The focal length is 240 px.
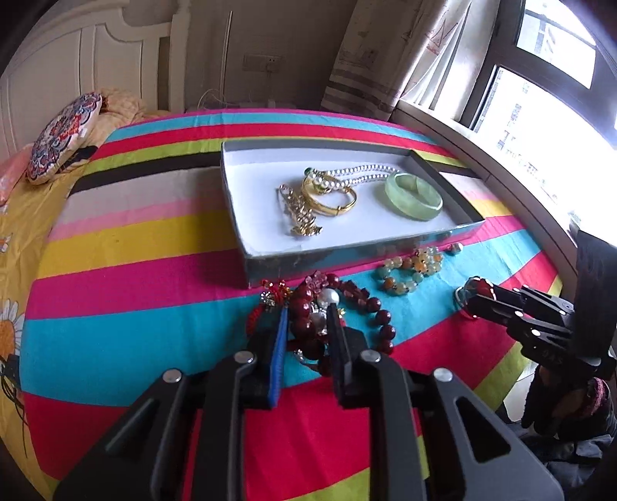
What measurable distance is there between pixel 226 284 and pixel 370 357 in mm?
116

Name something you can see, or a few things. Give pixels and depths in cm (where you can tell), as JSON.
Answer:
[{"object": "red bead bracelet", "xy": [374, 305]}, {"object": "grey tray", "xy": [265, 266], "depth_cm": 14.6}]

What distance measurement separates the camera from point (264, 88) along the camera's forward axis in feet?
3.003

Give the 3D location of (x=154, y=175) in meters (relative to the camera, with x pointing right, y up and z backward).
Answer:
(-0.180, 0.092, -0.226)

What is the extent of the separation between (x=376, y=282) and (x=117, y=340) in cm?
20.0

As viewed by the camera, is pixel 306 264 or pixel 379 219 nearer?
pixel 306 264

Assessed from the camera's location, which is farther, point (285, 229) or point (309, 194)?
point (309, 194)

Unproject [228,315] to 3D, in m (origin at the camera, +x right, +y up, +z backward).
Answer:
(-0.052, -0.040, -0.145)

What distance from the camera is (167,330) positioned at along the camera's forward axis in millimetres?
128

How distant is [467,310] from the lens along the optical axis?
0.575 feet

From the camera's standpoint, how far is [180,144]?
28.3 cm

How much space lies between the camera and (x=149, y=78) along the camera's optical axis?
62.4 centimetres

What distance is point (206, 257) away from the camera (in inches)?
6.73

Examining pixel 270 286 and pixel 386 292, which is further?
pixel 386 292

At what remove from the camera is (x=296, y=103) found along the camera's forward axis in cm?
103.1

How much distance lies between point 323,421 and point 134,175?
12.30 inches

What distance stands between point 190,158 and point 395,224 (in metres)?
0.258

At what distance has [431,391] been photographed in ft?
0.200
